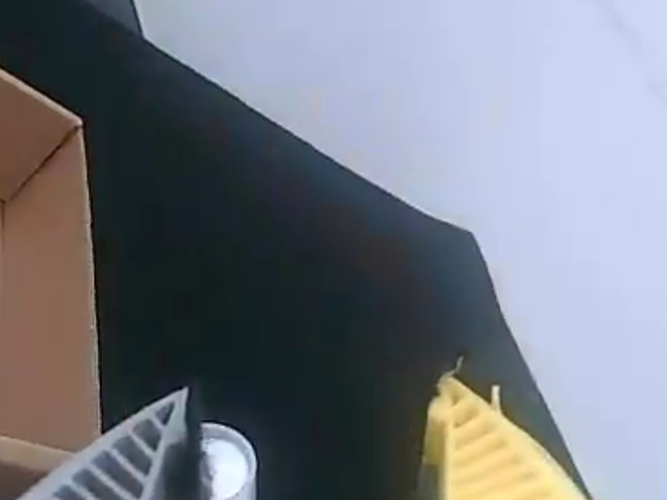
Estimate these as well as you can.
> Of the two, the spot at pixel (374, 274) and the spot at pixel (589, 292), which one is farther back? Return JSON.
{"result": "spot at pixel (589, 292)"}
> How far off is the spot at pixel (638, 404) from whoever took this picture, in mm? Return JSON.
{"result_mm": 686}
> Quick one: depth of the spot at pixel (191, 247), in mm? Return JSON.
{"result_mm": 422}
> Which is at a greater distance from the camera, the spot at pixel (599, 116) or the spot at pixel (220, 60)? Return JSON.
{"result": "spot at pixel (220, 60)"}
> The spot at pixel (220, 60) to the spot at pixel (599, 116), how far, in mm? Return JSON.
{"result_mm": 619}
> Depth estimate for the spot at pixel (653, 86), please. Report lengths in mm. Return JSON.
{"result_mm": 745}
